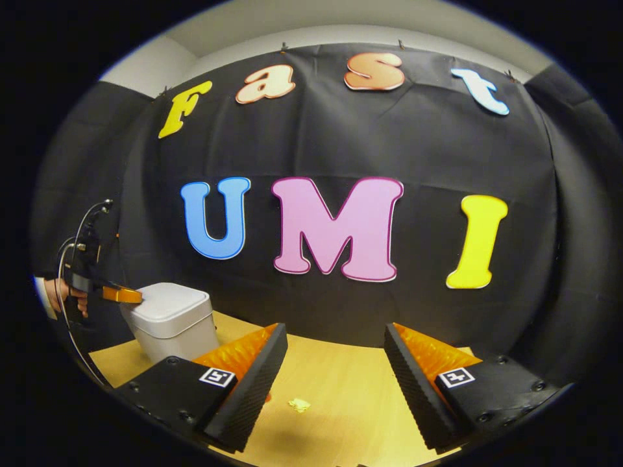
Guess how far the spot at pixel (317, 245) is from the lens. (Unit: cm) 54.7 cm, roughly.
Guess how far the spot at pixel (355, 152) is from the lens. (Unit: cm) Approximately 48.1 cm.
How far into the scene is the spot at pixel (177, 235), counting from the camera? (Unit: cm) Approximately 69.1 cm.
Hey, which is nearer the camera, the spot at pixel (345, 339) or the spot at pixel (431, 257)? It's the spot at pixel (431, 257).
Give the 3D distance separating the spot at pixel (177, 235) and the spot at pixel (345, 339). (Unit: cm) Roughly 76.3 cm in a straight line.
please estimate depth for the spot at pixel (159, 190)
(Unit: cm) 65.6 cm.
